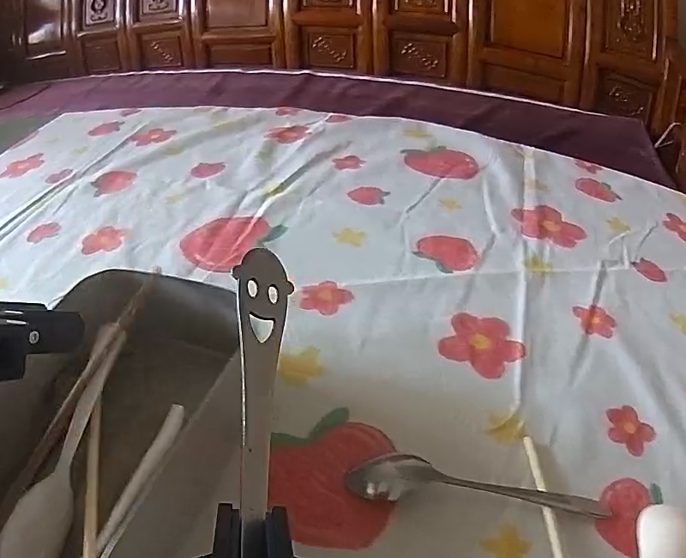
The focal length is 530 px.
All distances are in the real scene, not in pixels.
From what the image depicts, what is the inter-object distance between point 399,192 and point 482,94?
2.435 ft

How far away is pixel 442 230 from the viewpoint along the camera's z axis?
43.4 cm

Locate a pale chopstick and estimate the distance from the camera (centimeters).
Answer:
(555,544), 22.0 centimeters

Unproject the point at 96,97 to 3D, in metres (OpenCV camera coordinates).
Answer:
(-0.594, -0.492, 1.192)

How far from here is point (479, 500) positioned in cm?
24.1

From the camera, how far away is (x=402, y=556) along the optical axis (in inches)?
8.52

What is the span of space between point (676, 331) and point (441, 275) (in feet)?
0.633

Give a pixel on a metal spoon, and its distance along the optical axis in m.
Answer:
[392,480], 0.247 m

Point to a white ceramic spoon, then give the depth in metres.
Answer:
(666, 544), 0.198 metres

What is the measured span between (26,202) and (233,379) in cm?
41.7

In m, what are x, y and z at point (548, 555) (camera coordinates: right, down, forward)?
(0.105, 0.125, 0.216)

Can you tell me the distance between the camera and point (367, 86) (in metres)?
1.103

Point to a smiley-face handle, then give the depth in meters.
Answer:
(259, 364), 0.136 meters

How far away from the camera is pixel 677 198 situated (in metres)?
0.534

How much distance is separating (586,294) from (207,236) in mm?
302

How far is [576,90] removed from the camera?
1.072 m

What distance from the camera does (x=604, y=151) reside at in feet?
2.934

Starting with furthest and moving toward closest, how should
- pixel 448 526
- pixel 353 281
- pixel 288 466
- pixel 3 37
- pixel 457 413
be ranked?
1. pixel 3 37
2. pixel 353 281
3. pixel 457 413
4. pixel 288 466
5. pixel 448 526

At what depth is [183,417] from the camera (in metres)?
0.276

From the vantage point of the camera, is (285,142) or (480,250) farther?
(285,142)

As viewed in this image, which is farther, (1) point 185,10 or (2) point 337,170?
(1) point 185,10
